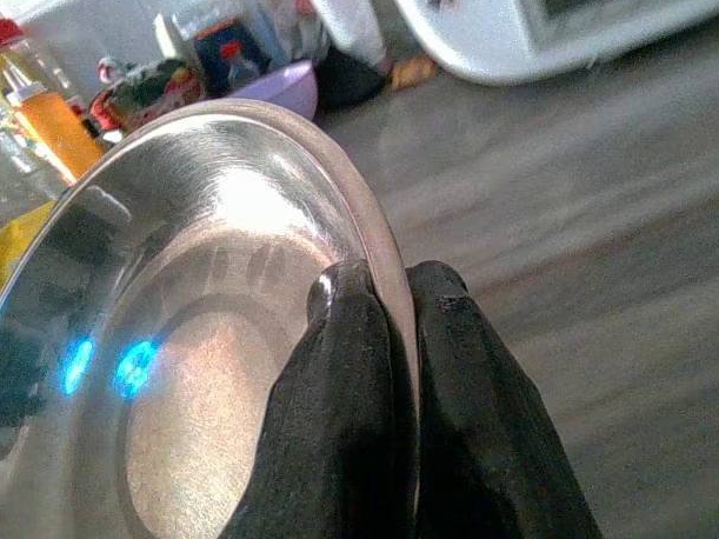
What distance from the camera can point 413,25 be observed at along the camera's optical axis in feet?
1.174

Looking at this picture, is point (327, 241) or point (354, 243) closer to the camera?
point (354, 243)

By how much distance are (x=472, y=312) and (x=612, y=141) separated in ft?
0.747

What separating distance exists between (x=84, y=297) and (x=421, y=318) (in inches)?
5.61

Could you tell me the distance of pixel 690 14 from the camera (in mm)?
295

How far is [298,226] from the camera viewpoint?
0.138 m

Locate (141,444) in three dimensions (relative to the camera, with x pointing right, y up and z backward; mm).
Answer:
(-69, -55, -151)

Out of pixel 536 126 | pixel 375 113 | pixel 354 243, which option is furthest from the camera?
pixel 375 113

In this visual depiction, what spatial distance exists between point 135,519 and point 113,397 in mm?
42

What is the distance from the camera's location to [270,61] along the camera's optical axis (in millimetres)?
572

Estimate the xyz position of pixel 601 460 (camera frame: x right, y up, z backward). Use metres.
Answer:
(0.064, -0.051, -0.127)

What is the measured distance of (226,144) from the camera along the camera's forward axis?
0.443 ft

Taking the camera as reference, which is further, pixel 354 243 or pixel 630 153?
pixel 630 153

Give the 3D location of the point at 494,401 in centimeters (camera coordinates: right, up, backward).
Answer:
(1.8, -1.7, -6.2)

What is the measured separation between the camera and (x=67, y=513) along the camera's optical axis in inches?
5.83

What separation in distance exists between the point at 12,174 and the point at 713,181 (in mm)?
811

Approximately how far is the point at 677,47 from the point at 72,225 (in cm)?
36.5

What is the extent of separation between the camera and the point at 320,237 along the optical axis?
130mm

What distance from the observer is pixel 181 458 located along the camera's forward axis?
0.458 feet

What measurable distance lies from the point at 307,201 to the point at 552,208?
145 mm

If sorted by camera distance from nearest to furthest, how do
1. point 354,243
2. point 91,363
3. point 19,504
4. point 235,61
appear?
point 354,243 < point 19,504 < point 91,363 < point 235,61

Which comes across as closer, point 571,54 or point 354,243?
point 354,243

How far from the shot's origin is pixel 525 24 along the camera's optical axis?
32.6 cm
